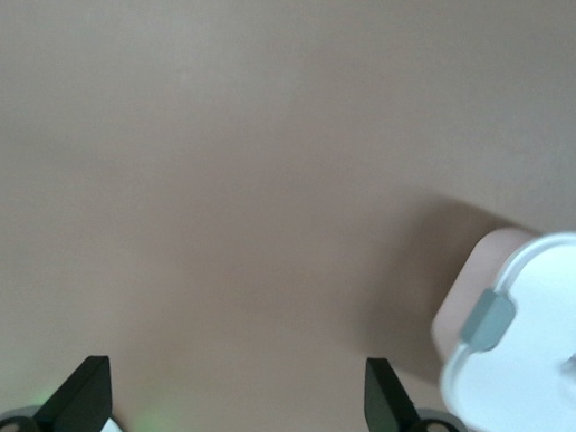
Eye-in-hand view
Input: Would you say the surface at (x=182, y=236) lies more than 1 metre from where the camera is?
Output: Nope.
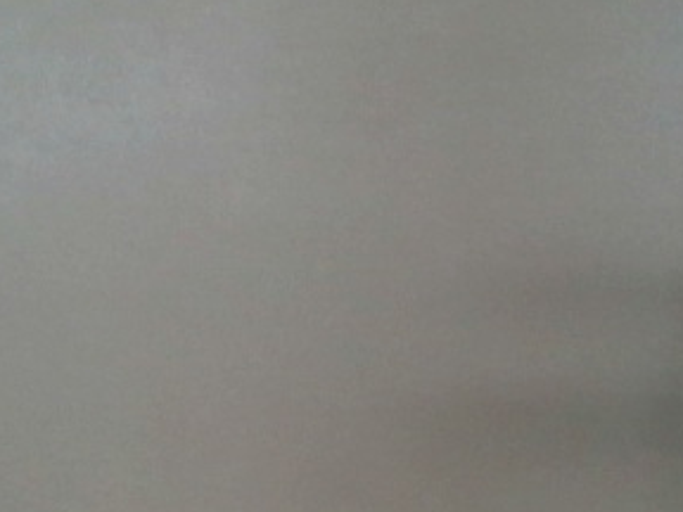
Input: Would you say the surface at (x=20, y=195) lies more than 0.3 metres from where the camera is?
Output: Yep.
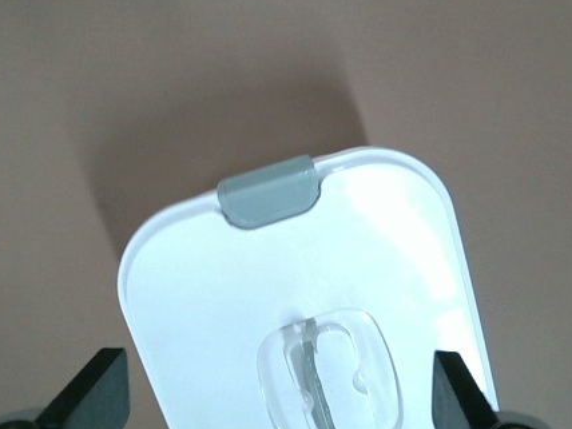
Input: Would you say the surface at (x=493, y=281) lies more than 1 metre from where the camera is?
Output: Nope.
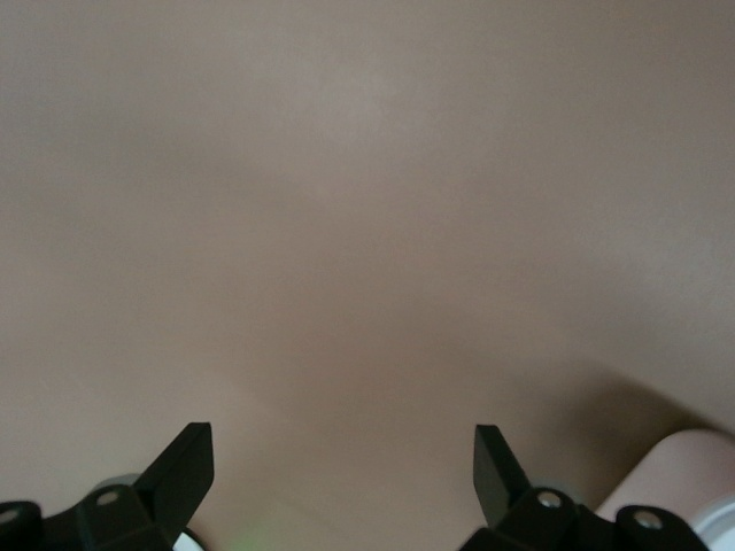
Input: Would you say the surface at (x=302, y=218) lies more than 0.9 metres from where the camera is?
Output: Nope.
